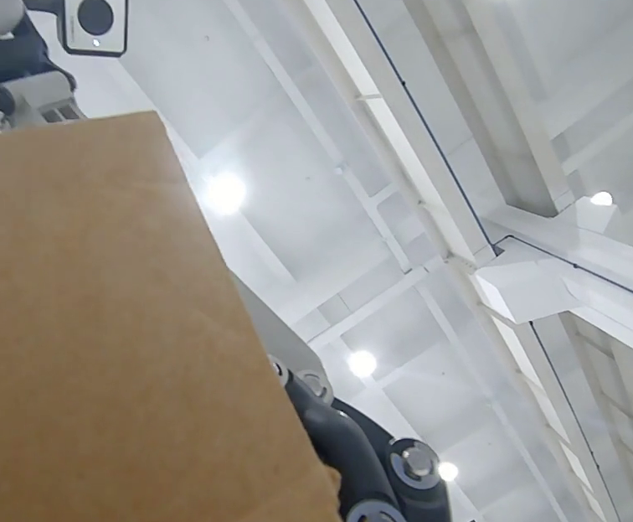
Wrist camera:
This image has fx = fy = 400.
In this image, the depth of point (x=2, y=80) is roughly 0.11 metres.
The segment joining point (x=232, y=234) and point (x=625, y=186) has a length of 4.66 metres.
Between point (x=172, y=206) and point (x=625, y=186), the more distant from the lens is point (x=625, y=186).
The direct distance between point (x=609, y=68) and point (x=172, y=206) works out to 6.05 metres.
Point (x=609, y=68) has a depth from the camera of 4.82 metres.
